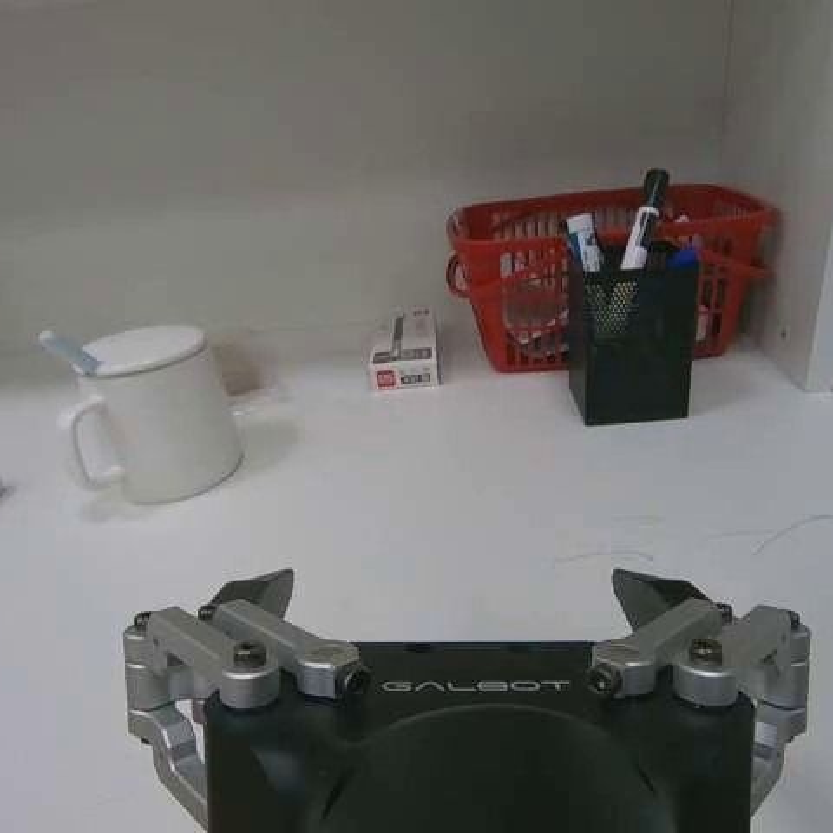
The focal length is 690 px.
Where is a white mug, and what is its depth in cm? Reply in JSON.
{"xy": [157, 413], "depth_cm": 42.7}
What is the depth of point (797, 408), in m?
0.474
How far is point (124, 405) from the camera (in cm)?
42.0
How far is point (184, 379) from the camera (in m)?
0.433
